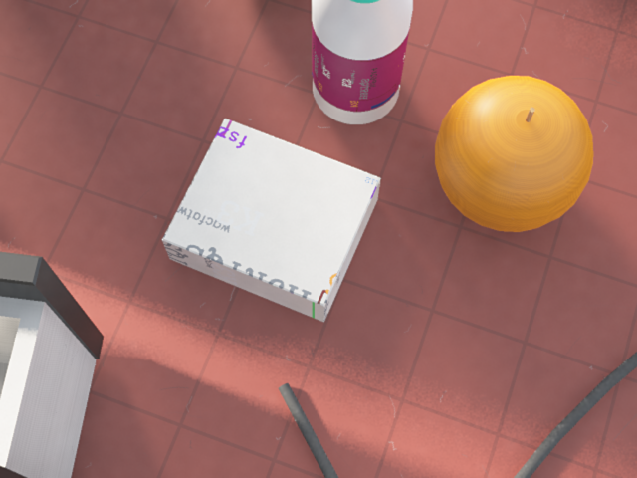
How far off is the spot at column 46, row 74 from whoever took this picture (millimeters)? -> 545 mm
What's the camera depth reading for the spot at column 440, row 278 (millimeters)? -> 502 mm
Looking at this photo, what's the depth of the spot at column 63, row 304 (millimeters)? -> 405 mm
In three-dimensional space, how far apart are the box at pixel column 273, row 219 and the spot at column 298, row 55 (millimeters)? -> 118 mm
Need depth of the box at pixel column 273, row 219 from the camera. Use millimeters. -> 482 mm
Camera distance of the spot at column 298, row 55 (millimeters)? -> 550 mm
